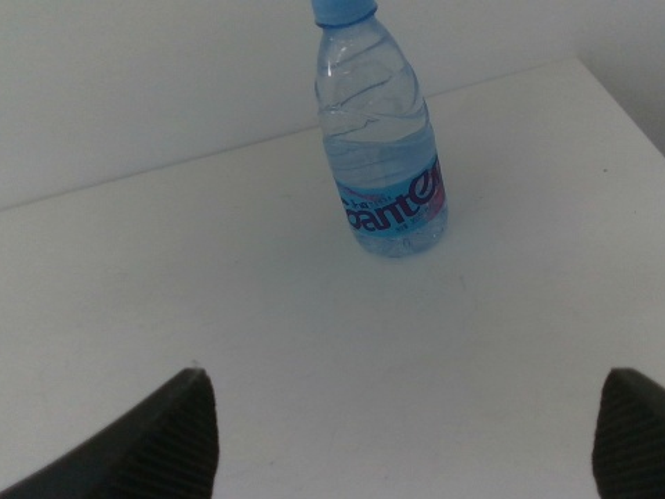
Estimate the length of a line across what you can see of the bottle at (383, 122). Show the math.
Actual size ≈ 5.8 cm
Opposite edges: (323, 134), (426, 115)
Size in the image = √((426 − 323)² + (134 − 115)²) = 105 px
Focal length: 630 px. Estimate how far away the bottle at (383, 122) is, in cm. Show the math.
Depth = focal length × actual size / size in the image = 630 × 5.8 / 105 = 34.8 cm
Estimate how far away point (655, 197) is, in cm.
38.8
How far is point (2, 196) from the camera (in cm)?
56.8
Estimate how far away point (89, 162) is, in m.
0.56
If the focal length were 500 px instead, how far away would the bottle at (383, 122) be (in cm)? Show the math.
Depth = focal length × actual size / size in the image = 500 × 5.8 / 105 = 27.6 cm
